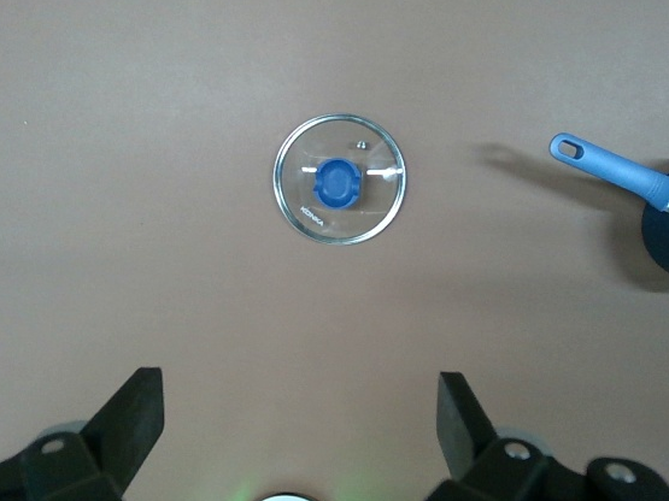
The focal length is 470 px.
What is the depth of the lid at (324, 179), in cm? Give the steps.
Real size: about 17.2 cm
Edge pixels: (274, 179), (405, 179)
Size in the image = 405 - 274 = 131 px
Depth = focal length * real size / size in the image = 470 * 17.2 / 131 = 61.7 cm
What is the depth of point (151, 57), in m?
0.60
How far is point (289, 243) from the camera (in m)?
0.63
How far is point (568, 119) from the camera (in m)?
0.59
